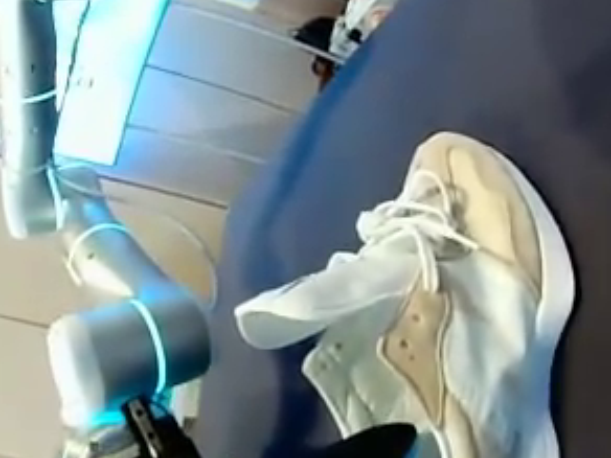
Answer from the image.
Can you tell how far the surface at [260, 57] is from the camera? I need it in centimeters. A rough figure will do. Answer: 280 centimeters from the camera.
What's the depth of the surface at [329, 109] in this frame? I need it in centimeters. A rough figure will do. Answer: About 67 centimeters.
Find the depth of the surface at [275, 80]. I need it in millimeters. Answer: The depth is 2817 millimeters.
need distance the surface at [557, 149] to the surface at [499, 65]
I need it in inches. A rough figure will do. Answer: Roughly 4 inches in a straight line.
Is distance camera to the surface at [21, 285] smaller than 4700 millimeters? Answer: Yep.
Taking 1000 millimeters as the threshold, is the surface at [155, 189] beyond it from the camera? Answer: Yep.
